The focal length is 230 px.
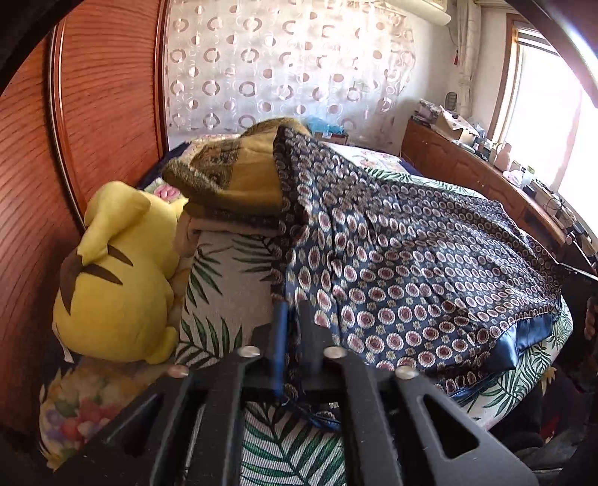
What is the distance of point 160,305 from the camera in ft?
1.174

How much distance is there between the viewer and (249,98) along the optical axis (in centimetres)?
161.7

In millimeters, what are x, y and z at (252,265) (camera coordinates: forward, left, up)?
(210, 38, -12)

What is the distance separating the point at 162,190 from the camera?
25.34 inches

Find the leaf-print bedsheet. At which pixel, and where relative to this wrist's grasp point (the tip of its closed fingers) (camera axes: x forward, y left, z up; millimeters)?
(224, 291), offset (55, 57, 2)

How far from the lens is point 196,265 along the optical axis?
0.201m

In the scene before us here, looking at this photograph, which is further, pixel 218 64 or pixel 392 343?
pixel 218 64

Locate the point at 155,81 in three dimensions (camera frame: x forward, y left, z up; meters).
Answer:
(0.719, 0.652, 0.805)

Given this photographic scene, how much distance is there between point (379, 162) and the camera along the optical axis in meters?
1.256

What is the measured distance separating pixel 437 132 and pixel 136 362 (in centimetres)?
227.9

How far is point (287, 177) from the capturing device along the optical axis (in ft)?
0.667

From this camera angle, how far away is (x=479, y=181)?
3.797ft

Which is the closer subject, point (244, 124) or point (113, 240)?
point (113, 240)

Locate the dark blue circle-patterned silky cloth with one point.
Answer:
(411,261)

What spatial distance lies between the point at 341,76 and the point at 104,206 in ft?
6.626

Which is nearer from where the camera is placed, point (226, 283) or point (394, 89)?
point (226, 283)

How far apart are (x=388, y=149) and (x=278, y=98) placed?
118.2 cm

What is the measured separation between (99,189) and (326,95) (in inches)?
76.03

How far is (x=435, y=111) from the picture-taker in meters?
1.452
